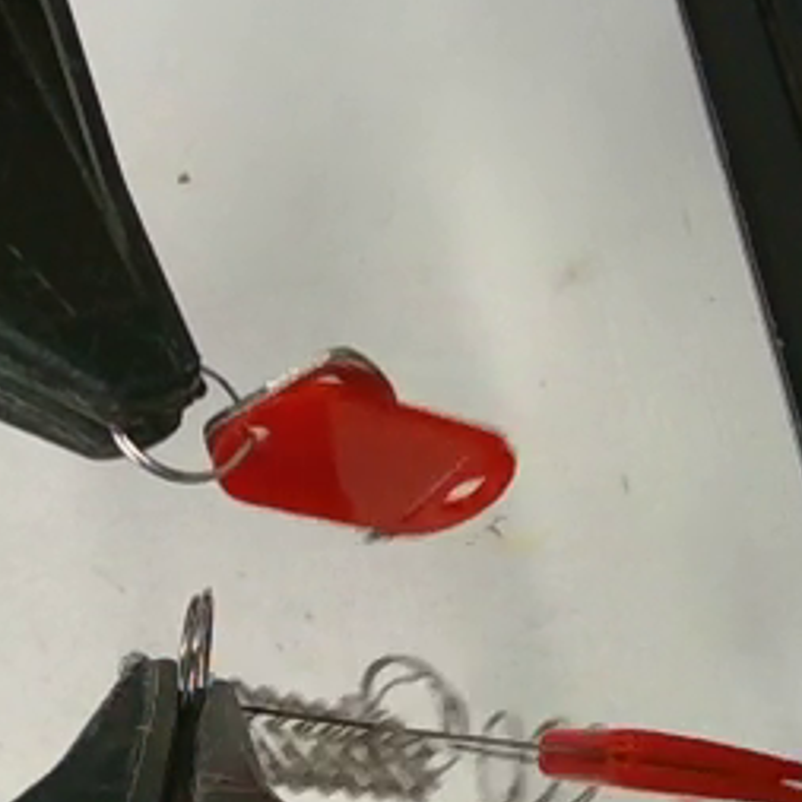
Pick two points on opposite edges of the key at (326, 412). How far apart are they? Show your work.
Physical size ≈ 2.2 cm
Edge pixels: (300, 516), (342, 349)
Size in pixels = √((342 - 300)² + (516 - 349)²) = 172 px
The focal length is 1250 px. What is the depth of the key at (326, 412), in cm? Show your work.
Distance from the camera = focal length · physical size / size in pixels = 1250 · 2.2 / 172 = 16.0 cm
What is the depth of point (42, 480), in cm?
62.0
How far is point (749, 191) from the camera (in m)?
0.43
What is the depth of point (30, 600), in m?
0.60
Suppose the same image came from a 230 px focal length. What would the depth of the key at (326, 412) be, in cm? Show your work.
Distance from the camera = focal length · physical size / size in pixels = 230 · 2.2 / 172 = 2.9 cm
